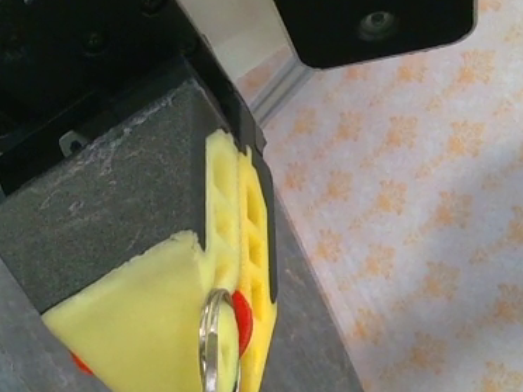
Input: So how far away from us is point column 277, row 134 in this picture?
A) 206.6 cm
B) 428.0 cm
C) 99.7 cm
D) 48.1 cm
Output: C
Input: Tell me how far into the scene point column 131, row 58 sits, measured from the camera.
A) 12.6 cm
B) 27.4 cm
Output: A
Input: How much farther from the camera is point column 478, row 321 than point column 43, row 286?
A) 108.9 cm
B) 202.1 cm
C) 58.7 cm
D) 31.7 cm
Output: C
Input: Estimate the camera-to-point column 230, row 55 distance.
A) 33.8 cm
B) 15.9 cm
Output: B
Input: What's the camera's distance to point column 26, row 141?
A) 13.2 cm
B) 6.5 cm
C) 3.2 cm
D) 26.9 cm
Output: A
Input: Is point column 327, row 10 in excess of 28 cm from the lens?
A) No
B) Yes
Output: A
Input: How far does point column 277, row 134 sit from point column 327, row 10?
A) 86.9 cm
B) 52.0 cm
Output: A
